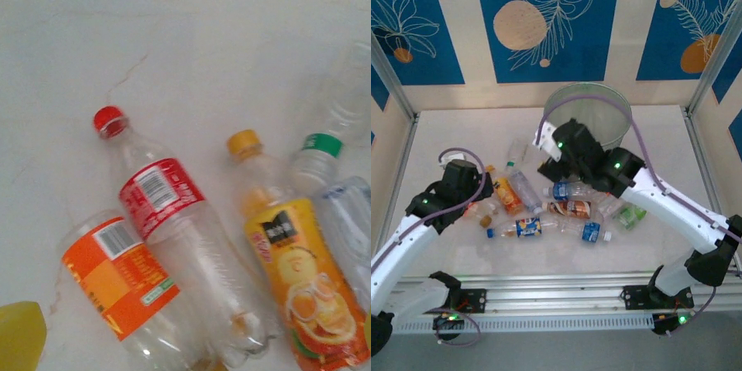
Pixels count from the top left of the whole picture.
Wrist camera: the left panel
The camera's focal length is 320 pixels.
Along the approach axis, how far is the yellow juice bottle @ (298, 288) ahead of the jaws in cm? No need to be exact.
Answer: It's 12 cm.
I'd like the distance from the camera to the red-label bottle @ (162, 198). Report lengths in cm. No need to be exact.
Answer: Around 25 cm.
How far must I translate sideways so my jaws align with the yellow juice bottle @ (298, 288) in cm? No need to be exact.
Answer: Close to 7 cm right.
